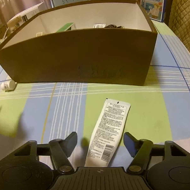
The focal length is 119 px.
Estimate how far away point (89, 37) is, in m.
0.145
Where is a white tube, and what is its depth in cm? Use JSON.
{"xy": [108, 134], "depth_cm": 17.4}
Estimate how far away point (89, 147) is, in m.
0.163
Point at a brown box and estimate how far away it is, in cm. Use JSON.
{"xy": [76, 60], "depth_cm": 18.7}
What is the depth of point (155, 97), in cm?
20.8
